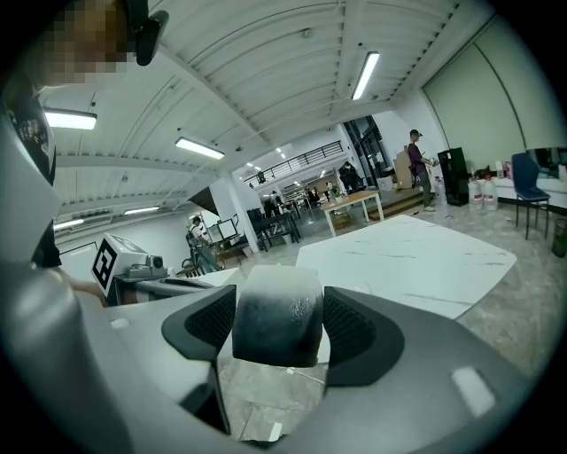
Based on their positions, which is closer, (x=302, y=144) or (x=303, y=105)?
(x=303, y=105)

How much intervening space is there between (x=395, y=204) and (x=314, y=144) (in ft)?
12.98

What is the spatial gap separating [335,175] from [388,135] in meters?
2.47

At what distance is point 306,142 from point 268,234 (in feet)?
13.46

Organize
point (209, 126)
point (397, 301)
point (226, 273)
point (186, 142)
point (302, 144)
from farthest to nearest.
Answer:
point (302, 144), point (209, 126), point (186, 142), point (226, 273), point (397, 301)

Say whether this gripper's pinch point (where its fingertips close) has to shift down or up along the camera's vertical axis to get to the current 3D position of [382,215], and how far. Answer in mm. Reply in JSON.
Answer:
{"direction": "up", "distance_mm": 177}

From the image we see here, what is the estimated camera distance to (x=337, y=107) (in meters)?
2.58

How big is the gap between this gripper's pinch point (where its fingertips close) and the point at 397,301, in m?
0.35

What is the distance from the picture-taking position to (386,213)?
2.70 metres

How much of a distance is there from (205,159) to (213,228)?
184.7 cm

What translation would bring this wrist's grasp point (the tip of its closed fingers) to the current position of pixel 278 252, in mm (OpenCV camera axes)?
(-60, 733, 3332)

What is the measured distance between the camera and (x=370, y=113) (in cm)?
268.2

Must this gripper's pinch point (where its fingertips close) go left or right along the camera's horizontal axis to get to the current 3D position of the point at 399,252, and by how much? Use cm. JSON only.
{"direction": "right", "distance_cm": 45.2}

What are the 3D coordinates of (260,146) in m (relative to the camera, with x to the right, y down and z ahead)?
(-0.598, -2.136, 3.490)

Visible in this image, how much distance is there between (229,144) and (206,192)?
246.7 cm

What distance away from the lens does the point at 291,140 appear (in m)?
3.39

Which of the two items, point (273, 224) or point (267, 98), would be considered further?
point (273, 224)

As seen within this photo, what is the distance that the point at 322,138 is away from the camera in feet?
16.56

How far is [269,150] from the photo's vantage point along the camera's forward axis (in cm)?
353.2

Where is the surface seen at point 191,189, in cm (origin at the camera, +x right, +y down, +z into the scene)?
(-325.5, -119.6, 429.9)

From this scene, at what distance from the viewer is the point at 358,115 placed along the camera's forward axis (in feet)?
9.11

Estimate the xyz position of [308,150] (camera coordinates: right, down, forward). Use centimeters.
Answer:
(114.9, -299.1, 514.1)

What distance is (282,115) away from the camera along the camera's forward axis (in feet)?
8.21

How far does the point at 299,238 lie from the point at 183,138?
11.062 ft

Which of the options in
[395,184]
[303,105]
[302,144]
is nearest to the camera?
[303,105]

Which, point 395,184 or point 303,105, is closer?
point 303,105

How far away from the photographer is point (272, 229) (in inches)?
162.45
